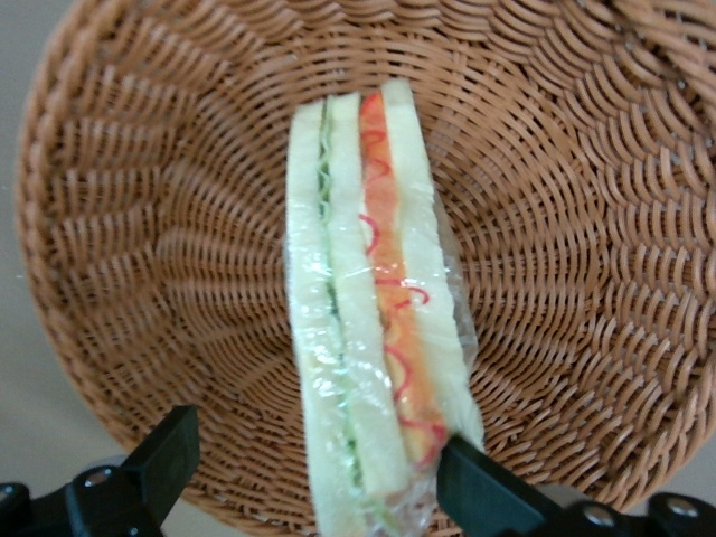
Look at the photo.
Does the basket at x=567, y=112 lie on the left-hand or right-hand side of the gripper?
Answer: Right.
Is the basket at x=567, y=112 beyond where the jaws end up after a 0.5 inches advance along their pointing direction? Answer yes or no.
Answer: Yes.
